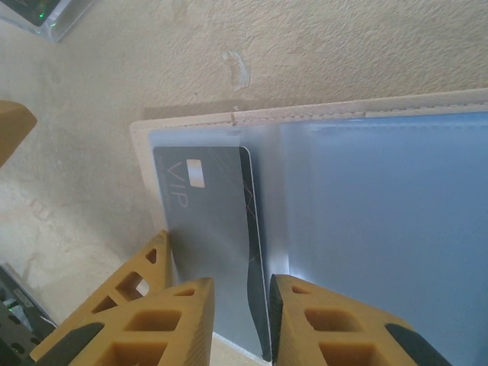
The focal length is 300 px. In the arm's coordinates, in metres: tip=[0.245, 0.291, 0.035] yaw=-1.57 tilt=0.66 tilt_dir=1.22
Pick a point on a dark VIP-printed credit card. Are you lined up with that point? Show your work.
Dark VIP-printed credit card: at (207, 221)
Spot straight below the gripper: (277, 262)
Error right in the image ~ -0.032 m
Error up in the image ~ 0.009 m
Image right, in the arm's axes = (cos(yaw), sin(yaw)) = (cos(-1.57), sin(-1.57)) = (0.001, -1.000)
Image up, in the arm's axes = (-sin(yaw), cos(yaw)) = (1.000, 0.001)
Move = error right * image right + error up * image up = -0.032 * (0.001, -1.000) + 0.009 * (1.000, 0.001) = (0.009, 0.032) m
Target = tip + move = (0.245, 0.291) + (0.009, 0.032) = (0.254, 0.323) m
Distance to move = sqrt(0.009**2 + 0.032**2) = 0.033 m
Lined up (within 0.02 m)? 0.033 >= 0.02, so no
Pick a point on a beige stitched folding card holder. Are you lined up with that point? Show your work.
Beige stitched folding card holder: at (366, 229)
Spot straight below the gripper: (277, 262)
Error right in the image ~ 0.029 m
Error up in the image ~ 0.021 m
Image right, in the arm's axes = (cos(yaw), sin(yaw)) = (cos(-1.57), sin(-1.57)) = (0.001, -1.000)
Image up, in the arm's axes = (-sin(yaw), cos(yaw)) = (1.000, 0.001)
Move = error right * image right + error up * image up = 0.029 * (0.001, -1.000) + 0.021 * (1.000, 0.001) = (0.021, -0.029) m
Target = tip + move = (0.245, 0.291) + (0.021, -0.029) = (0.266, 0.262) m
Distance to move = sqrt(0.021**2 + (-0.029)**2) = 0.036 m
Lined up (within 0.02 m)? 0.036 >= 0.02, so no
